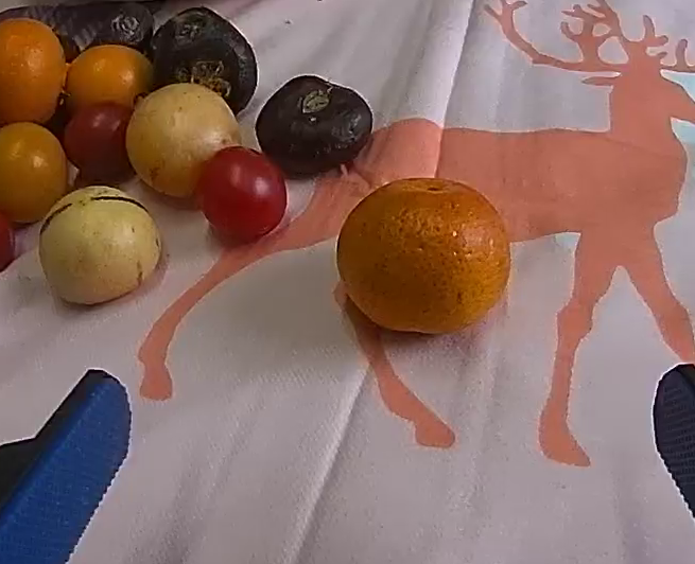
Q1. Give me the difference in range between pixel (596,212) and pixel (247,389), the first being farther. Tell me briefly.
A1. by 1in

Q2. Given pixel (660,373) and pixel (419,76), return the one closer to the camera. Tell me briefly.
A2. That would be pixel (660,373).

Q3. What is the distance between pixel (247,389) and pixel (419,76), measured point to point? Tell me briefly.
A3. They're about 6in apart.

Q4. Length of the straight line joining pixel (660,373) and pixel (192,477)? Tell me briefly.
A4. I get 5in.

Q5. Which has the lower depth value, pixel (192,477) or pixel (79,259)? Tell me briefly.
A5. Going with pixel (192,477).

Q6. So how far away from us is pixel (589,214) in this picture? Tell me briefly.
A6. Somewhere near 8in.

